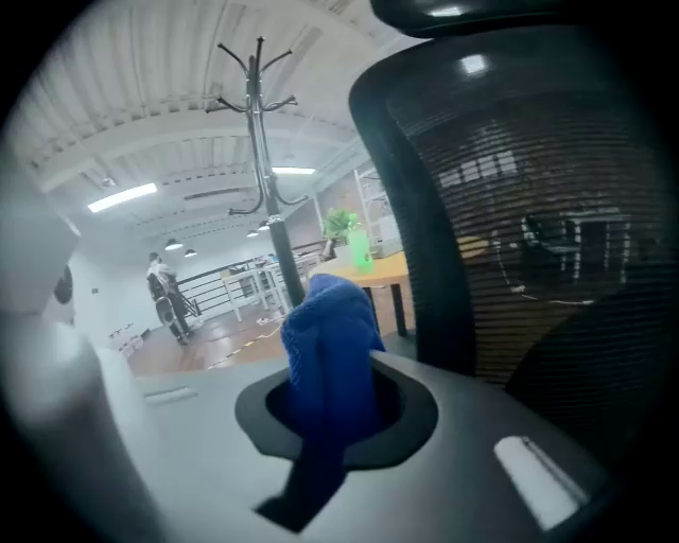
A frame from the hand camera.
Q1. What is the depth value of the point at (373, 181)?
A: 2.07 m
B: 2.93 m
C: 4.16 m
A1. B

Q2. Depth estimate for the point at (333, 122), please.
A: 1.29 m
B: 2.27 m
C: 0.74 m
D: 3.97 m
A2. B

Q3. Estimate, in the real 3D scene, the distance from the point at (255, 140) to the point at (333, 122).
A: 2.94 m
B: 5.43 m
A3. A

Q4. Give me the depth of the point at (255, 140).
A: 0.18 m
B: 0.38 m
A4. B

